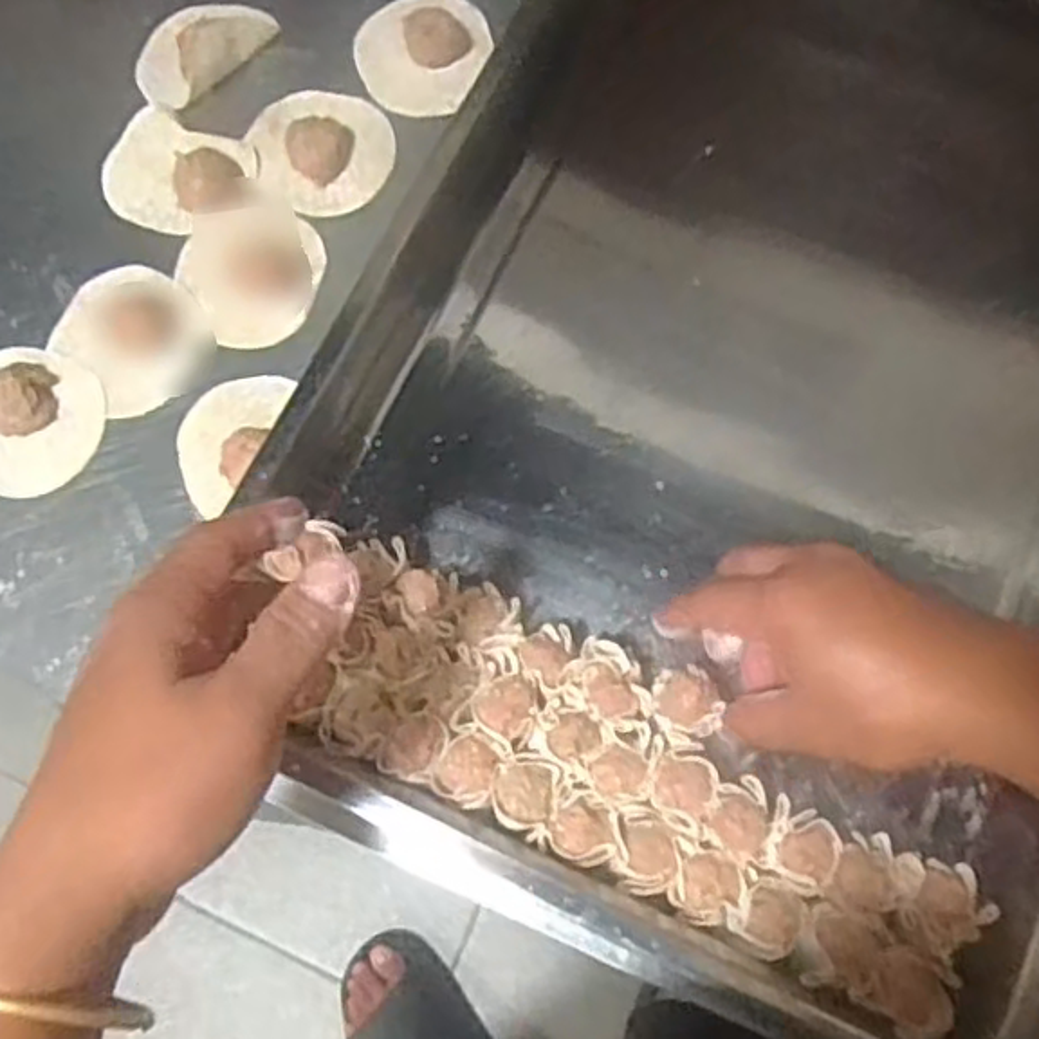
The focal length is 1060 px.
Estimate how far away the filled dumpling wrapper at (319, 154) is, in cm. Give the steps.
Edge pixels: (243, 140), (395, 140)
Physical size ≈ 8.4 cm
Size in pixels = 395 − 243 = 152 px
Depth = focal length × physical size / size in pixels = 1060 × 8.4 / 152 = 58.6 cm
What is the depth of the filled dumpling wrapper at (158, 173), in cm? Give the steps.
Edge pixels: (126, 126), (254, 178)
Physical size ≈ 7.6 cm
Size in pixels = √((254 − 126)² + (178 − 126)²) = 138 px
Depth = focal length × physical size / size in pixels = 1060 × 7.6 / 138 = 58.4 cm
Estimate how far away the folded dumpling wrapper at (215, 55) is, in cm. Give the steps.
Edge pixels: (148, 104), (267, 12)
Physical size ≈ 8.6 cm
Size in pixels = √((267 − 148)² + (104 − 12)²) = 150 px
Depth = focal length × physical size / size in pixels = 1060 × 8.6 / 150 = 60.8 cm
